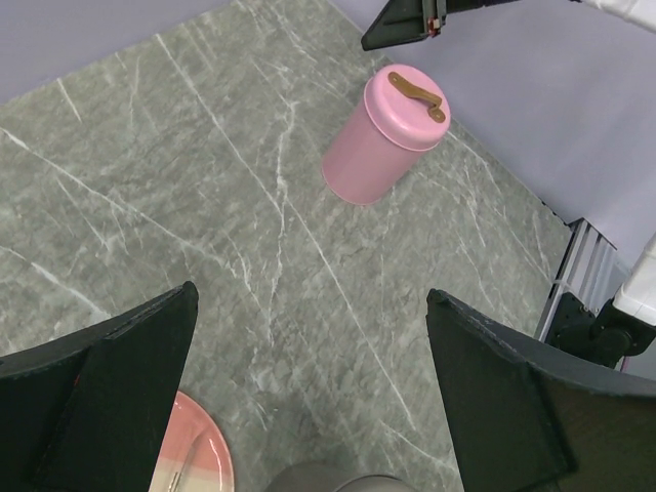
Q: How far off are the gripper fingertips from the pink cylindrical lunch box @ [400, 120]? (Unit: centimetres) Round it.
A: about 34cm
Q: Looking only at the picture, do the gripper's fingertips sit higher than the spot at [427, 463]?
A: yes
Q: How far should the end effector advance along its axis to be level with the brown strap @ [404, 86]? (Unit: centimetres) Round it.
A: about 35cm
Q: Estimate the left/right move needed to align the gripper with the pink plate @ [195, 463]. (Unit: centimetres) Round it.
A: left 12cm
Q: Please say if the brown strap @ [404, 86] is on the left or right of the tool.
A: right
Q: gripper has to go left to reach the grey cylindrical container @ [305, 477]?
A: yes
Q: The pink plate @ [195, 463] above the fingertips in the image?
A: no
